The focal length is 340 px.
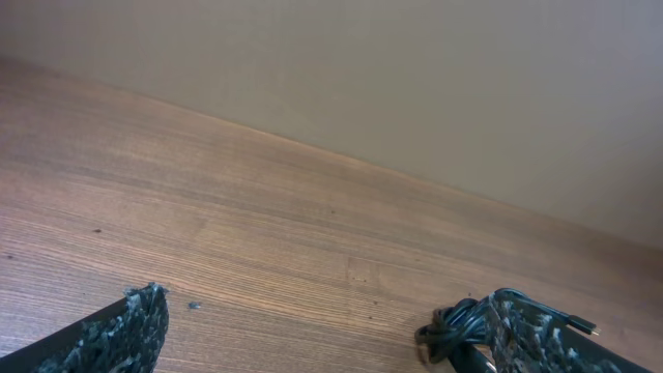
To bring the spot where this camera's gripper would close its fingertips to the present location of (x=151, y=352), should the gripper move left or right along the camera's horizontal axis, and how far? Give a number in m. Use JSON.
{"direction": "left", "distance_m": 0.046}

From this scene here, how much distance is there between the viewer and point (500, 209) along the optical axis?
65.5 centimetres

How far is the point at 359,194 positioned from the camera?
0.527 metres

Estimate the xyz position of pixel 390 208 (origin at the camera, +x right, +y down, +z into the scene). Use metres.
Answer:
(0.089, 0.033, 0.519)

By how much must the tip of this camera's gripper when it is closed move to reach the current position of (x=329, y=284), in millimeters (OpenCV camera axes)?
(-1, 66, 250)

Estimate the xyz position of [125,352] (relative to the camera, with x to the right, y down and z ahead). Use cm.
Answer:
(-4.8, 3.9, 7.8)

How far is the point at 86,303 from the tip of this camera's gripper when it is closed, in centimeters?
24.4

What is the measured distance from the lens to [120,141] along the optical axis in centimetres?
44.0

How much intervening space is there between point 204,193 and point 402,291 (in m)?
0.258

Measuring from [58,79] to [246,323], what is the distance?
530mm

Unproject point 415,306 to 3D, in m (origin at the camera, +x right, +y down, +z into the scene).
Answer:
(0.090, 0.127, 0.358)

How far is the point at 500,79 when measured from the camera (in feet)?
1.865

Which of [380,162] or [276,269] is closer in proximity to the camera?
[276,269]

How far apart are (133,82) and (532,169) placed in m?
0.754

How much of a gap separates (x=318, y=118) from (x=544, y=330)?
55.9 cm

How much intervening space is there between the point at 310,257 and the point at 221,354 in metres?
0.142

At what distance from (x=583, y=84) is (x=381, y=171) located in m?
0.375

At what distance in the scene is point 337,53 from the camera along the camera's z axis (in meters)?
0.549

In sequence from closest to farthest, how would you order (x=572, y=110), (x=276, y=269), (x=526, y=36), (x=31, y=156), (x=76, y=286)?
(x=76, y=286) → (x=276, y=269) → (x=31, y=156) → (x=526, y=36) → (x=572, y=110)

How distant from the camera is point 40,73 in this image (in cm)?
53.0

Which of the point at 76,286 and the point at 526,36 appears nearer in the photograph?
the point at 76,286

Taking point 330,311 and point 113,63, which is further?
point 113,63

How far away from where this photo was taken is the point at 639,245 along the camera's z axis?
738mm

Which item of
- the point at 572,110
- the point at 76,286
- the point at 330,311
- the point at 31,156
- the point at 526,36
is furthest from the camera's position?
the point at 572,110

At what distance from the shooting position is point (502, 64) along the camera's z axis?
1.823 feet

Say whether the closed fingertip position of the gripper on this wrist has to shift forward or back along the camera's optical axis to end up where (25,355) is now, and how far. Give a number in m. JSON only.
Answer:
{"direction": "back", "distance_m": 0.038}

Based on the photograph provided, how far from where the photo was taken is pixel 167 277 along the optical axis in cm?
29.0
